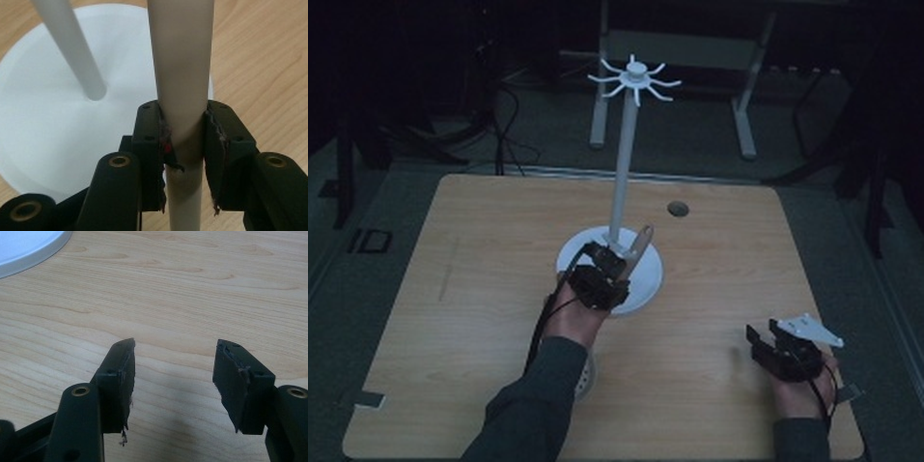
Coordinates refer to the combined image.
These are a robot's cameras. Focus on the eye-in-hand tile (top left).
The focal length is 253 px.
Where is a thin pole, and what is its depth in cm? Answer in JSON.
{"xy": [66, 33], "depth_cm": 15.5}
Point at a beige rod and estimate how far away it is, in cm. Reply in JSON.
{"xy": [183, 50], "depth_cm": 7.8}
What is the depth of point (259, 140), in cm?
21.8
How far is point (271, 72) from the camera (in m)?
0.243
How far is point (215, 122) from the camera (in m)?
0.088
